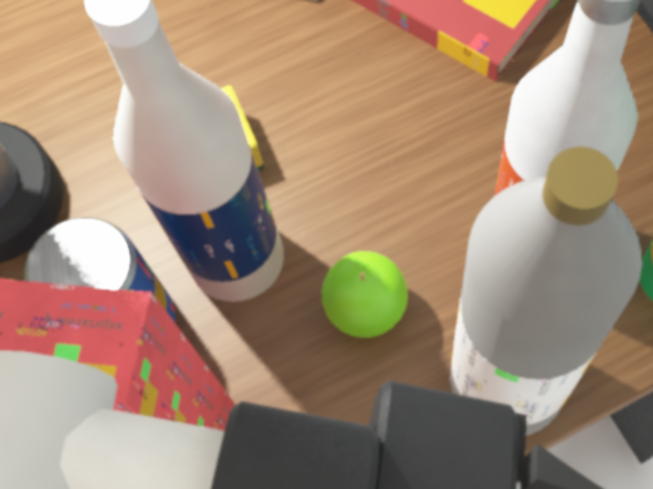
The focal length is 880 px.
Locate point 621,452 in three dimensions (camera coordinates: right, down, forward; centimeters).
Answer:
(49.2, 34.8, 141.3)

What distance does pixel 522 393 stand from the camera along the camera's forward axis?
0.518 m

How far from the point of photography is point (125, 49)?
0.452 meters

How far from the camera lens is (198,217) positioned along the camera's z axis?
1.853 ft

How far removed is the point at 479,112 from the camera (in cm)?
74.9

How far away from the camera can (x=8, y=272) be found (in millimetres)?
724

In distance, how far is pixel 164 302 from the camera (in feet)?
2.168

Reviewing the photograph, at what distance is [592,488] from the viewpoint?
33.7 centimetres

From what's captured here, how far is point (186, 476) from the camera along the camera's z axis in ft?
1.016

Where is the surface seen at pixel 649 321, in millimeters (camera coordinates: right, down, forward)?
(249, 59, 657)

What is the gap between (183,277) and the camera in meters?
0.708

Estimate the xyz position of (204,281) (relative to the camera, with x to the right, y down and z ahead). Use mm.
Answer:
(-91, 28, 669)
